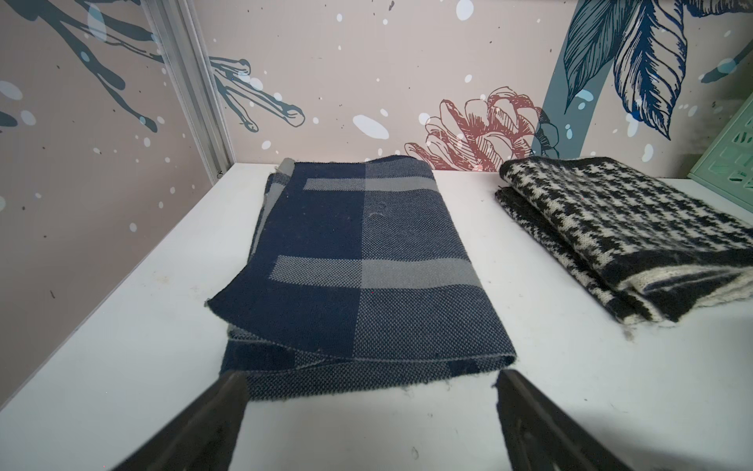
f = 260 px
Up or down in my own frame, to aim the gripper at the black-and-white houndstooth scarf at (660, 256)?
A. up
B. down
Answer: B. down
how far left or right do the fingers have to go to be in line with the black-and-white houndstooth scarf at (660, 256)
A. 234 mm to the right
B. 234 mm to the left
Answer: A. 234 mm to the right
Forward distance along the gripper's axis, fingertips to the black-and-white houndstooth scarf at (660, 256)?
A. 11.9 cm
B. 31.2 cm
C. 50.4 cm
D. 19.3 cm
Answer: A. 11.9 cm
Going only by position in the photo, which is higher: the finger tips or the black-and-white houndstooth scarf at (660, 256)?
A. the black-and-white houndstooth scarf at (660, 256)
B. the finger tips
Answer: A. the black-and-white houndstooth scarf at (660, 256)
